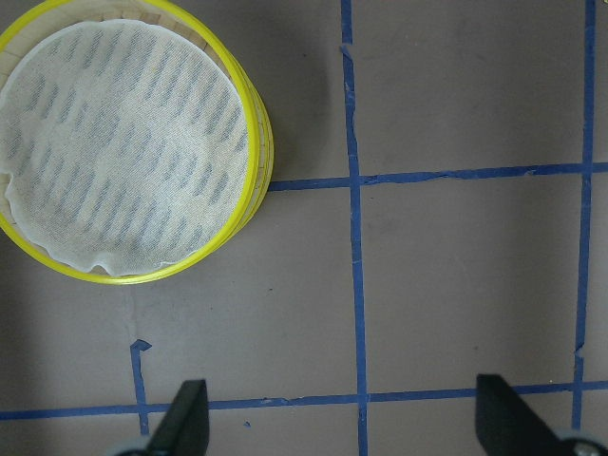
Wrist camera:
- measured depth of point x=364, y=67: 17.1 inches
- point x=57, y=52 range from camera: 13.2 inches
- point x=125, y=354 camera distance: 18.9 inches
